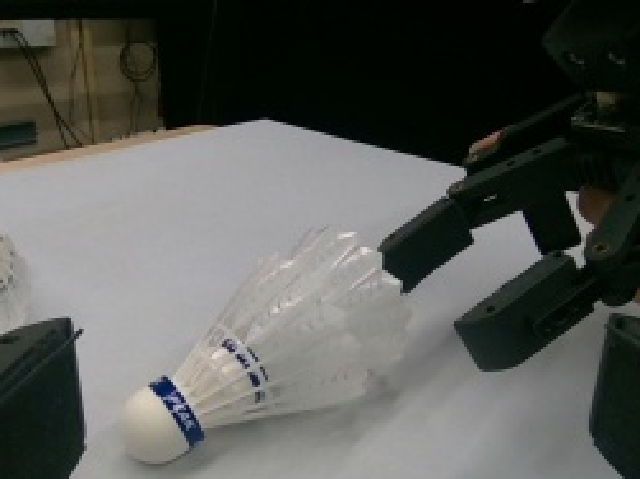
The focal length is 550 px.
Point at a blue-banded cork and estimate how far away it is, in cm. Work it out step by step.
Location: (164, 419)
Opposite edges: (126, 445), (189, 402)
Apparent span = sqrt((189 - 126)^2 + (445 - 402)^2) = 76 px
Actual span: about 2.7 cm
Depth = focal length * actual span / apparent span = 550 * 2.7 / 76 = 19.5 cm
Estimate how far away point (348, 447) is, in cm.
20.8
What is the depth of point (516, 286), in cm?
18.1
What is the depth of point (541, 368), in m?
0.25
